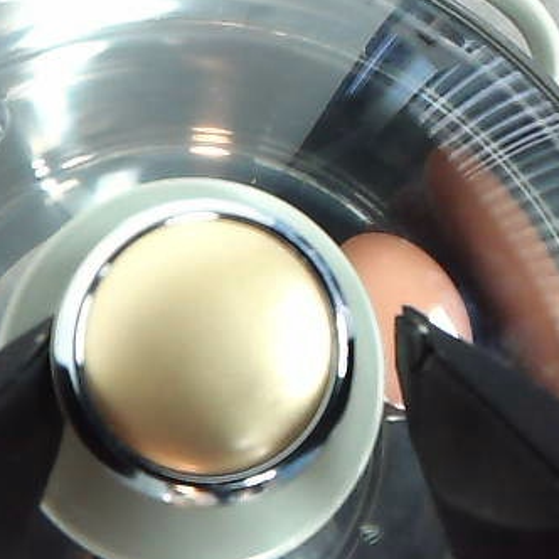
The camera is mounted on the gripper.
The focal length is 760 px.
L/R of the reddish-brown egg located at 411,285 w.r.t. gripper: right
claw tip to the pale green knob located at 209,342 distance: 0.6 in
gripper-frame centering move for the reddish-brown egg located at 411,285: right: 2.2 in and down: 1.8 in
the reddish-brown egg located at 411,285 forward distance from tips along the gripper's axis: 4.0 in
